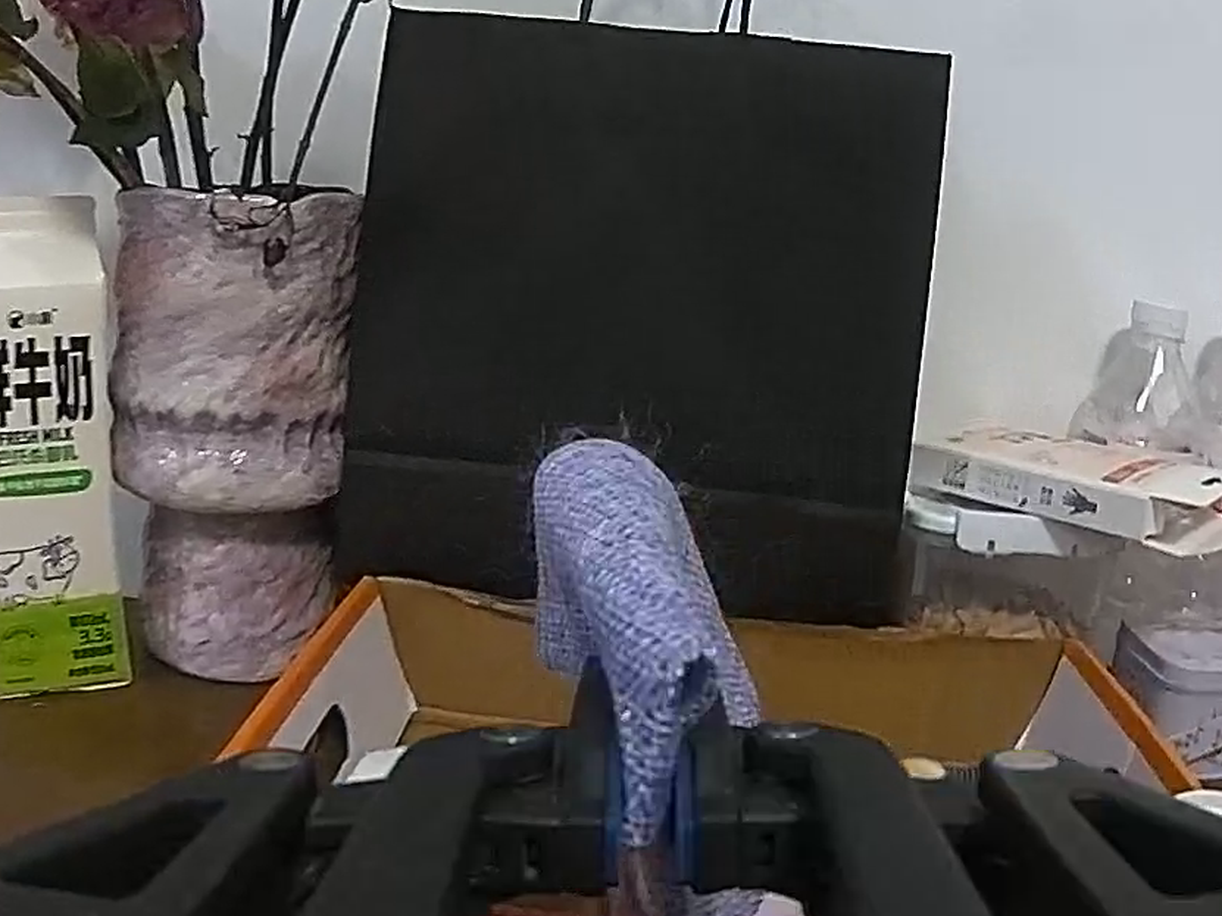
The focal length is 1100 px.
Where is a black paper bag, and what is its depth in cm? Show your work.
Pixel: (658, 238)
Edges: (356, 292), (921, 340)
Size in pixels = sqrt((921 - 356)**2 + (340 - 292)**2) = 567 px
Real size ~ 24.9 cm
Distance = focal length * real size / size in pixels = 1100 * 24.9 / 567 = 48.3 cm
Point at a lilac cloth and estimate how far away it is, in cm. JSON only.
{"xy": [625, 590], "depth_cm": 12.8}
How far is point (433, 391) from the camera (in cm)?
48.1
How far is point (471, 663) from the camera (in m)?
0.488
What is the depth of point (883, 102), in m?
0.446
